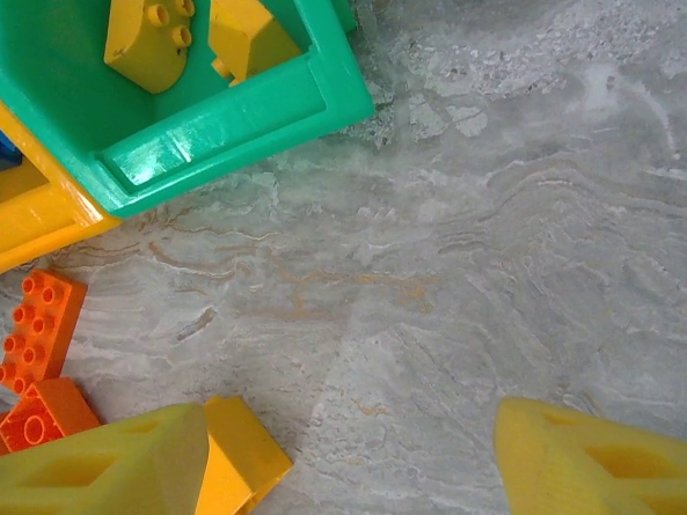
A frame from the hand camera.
what is distance between the point at (651, 292) and the loose yellow lego located at (246, 454)
Tell me briefly.
Answer: 154 mm
how far away is the loose yellow lego located at (246, 454) from the camera in this shot
Answer in a sentence.
Answer: I'd estimate 171 mm.
Okay, the point at (209, 265) versus the point at (656, 395): which one's closer to the camera? Answer in a sentence.
Answer: The nearer one is the point at (656, 395).
I'd like the distance from the camera to the green bin located at (240, 112). Answer in a sentence.
Answer: The green bin located at (240, 112) sits about 164 mm away.
Verify: the point at (277, 272) has smaller depth from the camera than the point at (132, 487).
Answer: No
